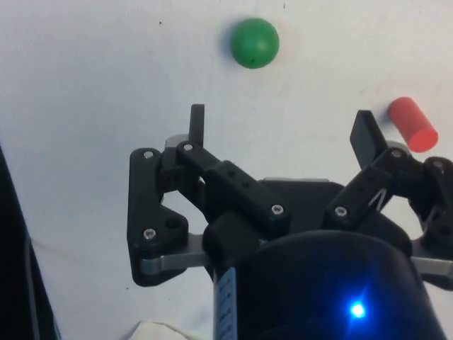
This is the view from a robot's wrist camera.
In the real world, how wide is the green ball? (Unit: millimeters) Answer in JSON. Answer: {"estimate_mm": 43}
depth of the green ball
(Unit: millimeters) Answer in JSON. Answer: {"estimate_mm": 372}
